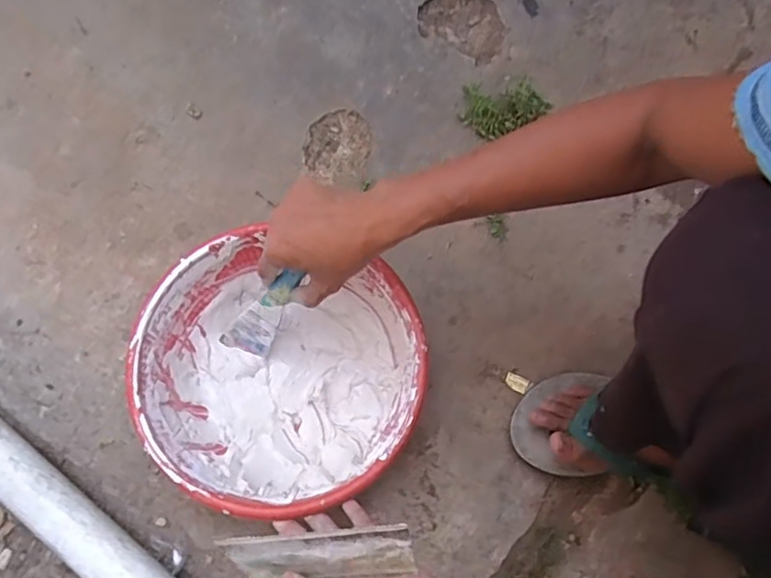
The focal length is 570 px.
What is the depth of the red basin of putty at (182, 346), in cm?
55.2
